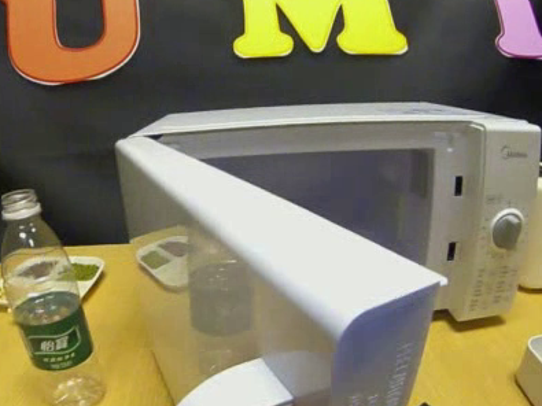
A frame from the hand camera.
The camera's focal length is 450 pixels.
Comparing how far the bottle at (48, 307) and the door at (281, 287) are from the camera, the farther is the bottle.
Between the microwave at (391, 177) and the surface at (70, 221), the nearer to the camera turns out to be the microwave at (391, 177).
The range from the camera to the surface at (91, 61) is 28.6 in.
